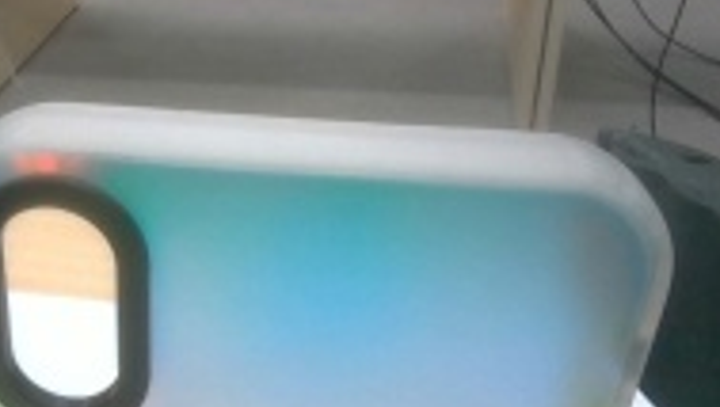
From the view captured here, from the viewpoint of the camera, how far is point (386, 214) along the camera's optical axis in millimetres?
72

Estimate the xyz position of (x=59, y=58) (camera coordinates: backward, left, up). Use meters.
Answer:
(-1.922, 0.737, 0.353)

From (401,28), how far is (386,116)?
43.8cm

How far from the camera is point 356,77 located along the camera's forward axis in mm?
1888

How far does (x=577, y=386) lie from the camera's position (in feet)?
0.27

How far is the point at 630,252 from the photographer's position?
0.252 feet

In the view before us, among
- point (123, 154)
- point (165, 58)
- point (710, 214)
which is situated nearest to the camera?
point (123, 154)

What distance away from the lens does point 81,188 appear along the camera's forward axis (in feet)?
0.22

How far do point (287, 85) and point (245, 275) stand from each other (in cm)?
180.0

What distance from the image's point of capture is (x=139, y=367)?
0.07 meters

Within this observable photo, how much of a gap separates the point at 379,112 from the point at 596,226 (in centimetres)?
169.9

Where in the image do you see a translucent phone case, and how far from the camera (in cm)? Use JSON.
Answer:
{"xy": [344, 382], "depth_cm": 8.0}

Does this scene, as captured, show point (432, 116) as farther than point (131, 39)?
No

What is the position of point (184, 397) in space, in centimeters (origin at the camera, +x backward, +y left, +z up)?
(-7.8, 1.7, -1.8)

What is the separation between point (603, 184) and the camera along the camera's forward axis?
0.243 ft

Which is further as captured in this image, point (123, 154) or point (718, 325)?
point (718, 325)

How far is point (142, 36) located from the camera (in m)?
2.04
